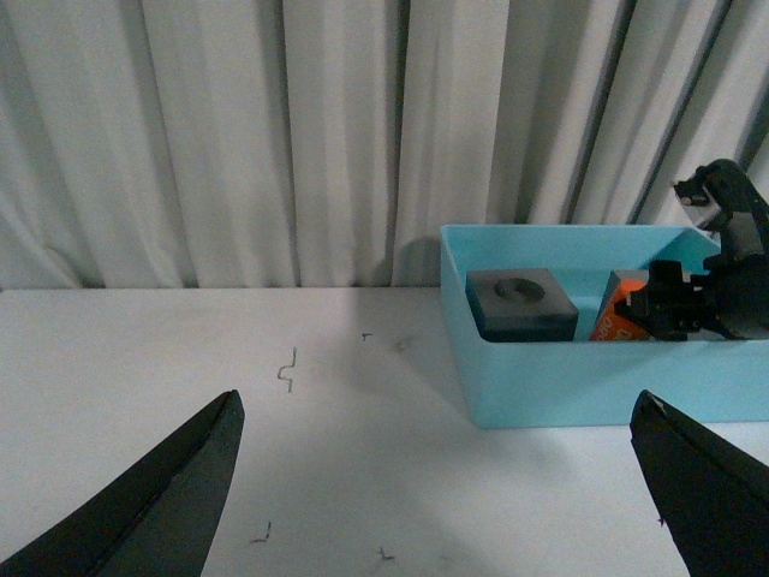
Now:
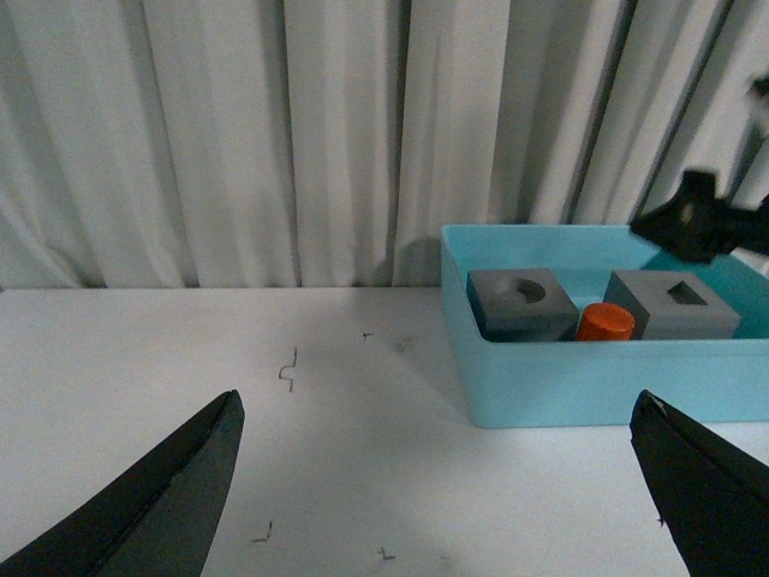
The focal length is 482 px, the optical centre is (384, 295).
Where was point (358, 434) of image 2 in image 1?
[357, 434]
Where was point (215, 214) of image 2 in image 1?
[214, 214]
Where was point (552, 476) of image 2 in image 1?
[551, 476]
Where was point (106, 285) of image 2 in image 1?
[105, 285]
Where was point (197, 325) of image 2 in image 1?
[196, 325]
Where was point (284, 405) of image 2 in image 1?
[283, 405]
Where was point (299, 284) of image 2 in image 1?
[298, 284]
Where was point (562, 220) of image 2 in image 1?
[562, 220]
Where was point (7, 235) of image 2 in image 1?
[6, 235]
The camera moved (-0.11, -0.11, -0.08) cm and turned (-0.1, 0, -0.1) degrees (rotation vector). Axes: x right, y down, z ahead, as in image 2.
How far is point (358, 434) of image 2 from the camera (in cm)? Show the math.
In image 1: (357, 434)
Lens distortion: small
With the camera's turn undone = (357, 434) rotated by (0.1, 0, 0.1) degrees = (357, 433)
Shift in x = 357 - 358 = -1 px, too small to triangulate
Depth by eye ≈ 43.2 cm
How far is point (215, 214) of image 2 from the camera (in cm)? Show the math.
In image 1: (214, 214)
Lens distortion: small
With the camera's turn undone = (214, 214) rotated by (0.1, 0, 0.1) degrees = (214, 213)
Shift in x = 214 - 215 = -1 px, too small to triangulate
Depth by eye ≈ 56.9 cm
